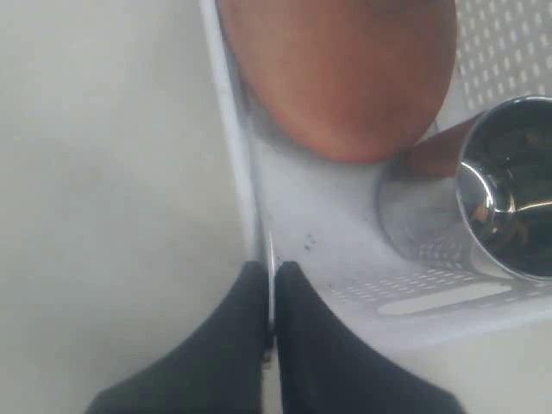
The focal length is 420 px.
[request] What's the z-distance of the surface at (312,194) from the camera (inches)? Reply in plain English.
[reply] From the look of it, the surface at (312,194) is 8.2 inches from the camera.
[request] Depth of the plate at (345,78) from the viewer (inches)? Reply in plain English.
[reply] Seen from the camera, the plate at (345,78) lies at a depth of 6.7 inches.
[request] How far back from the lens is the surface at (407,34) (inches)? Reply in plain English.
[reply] The surface at (407,34) lies at roughly 7.0 inches from the camera.
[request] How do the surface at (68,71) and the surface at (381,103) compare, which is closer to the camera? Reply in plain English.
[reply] Depth-wise, of the surface at (68,71) and the surface at (381,103), the nearer is the surface at (381,103).
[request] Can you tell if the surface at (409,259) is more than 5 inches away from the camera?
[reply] yes
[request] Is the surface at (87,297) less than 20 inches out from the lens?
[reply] yes
